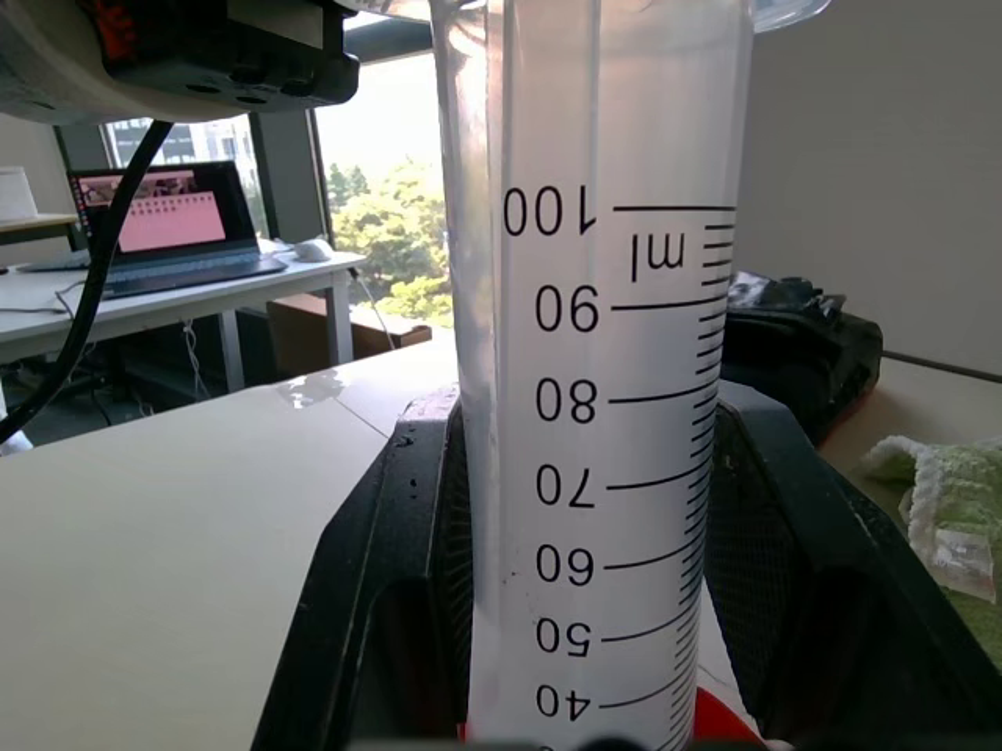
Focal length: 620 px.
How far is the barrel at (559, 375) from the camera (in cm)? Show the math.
Physical span ≈ 3.0 cm
Opposite edges: (461, 375), (719, 375)
Span in pixels = 719 - 461 = 258 px
Depth = focal length × physical span / span in pixels = 620 × 3.0 / 258 = 7.2 cm
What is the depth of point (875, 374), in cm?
50.0
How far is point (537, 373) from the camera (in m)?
0.067
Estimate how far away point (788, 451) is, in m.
0.071
